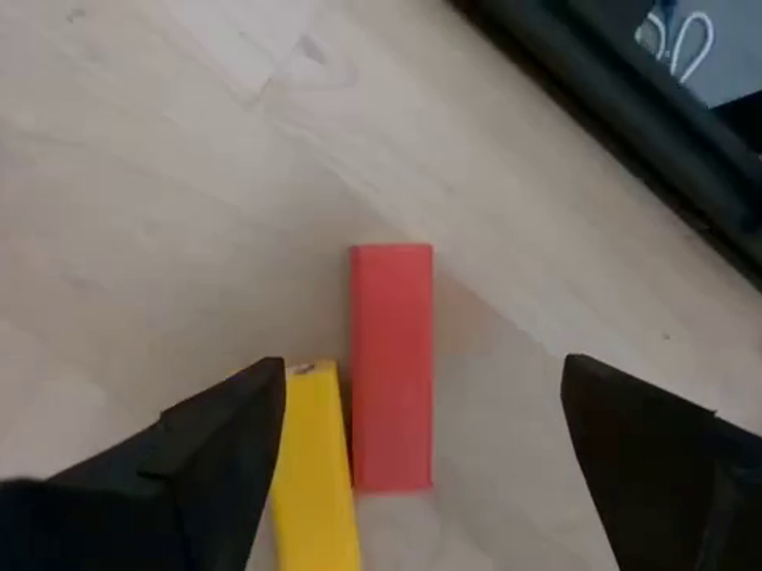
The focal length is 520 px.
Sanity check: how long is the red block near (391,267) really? 2.8 inches.
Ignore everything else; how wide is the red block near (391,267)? 0.9 inches.
